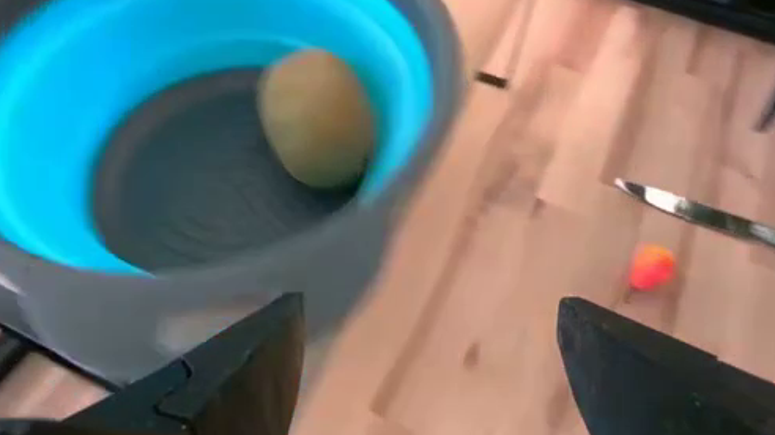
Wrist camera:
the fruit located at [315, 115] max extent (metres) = 0.068
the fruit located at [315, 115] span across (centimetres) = 4.9
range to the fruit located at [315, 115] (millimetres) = 219
